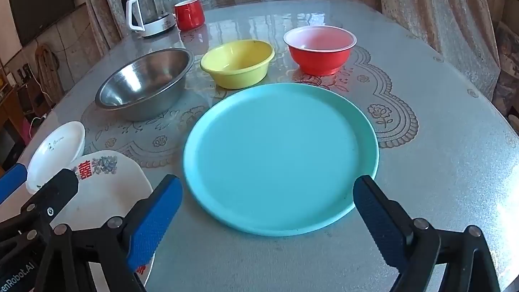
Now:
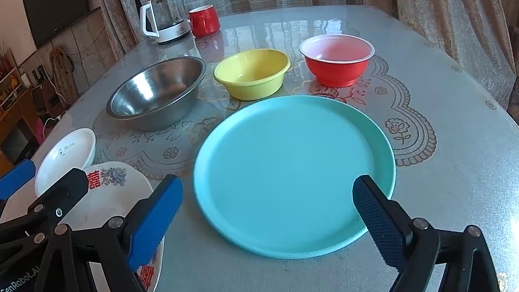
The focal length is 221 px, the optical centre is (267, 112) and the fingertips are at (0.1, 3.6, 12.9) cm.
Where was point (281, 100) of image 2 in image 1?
[266, 88]
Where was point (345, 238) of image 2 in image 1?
[333, 215]
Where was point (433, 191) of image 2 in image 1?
[416, 171]
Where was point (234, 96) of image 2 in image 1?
[220, 85]
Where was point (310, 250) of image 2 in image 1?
[300, 227]
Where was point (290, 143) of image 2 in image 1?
[276, 128]
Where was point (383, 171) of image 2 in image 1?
[367, 153]
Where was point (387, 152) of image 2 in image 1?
[371, 136]
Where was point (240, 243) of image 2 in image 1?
[231, 223]
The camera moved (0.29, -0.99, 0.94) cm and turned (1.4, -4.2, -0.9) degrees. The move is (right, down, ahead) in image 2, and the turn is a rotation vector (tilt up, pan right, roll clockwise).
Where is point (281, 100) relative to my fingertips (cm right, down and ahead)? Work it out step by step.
Match in image 1: (266, 88)
Lens distortion: small
Corrected for the turn = (266, 88) rotated by (-1.4, 4.2, 0.9) degrees = (283, 94)
Parallax in y = 94 − 100 = -6 px, too small to triangulate
Depth ≈ 29.1 cm
Right of the camera = (x − centre x) × depth ÷ focal length = (281 − 267) × 29.1 ÷ 221 = 1.8 cm
Down from the camera = (y − centre y) × depth ÷ focal length = (100 − 112) × 29.1 ÷ 221 = -1.6 cm
Offset = (right, down, depth) − fingertips = (1.8, -1.6, 29.1) − (0.1, 3.6, 12.9) = (1.7, -5.2, 16.2) cm
Would closing now pinch that exact spot? no
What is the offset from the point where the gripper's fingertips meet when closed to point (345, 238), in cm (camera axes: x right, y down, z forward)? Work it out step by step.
Match in image 1: (333, 215)
Lens distortion: too large to triangulate
Depth ≈ 14.3 cm
Right of the camera ≈ 6.0 cm
Down from the camera ≈ 9.8 cm
Offset = (right, down, depth) − fingertips = (6.0, 9.8, 14.3) − (0.1, 3.6, 12.9) = (5.9, 6.2, 1.4) cm
Would closing now pinch that exact spot? no
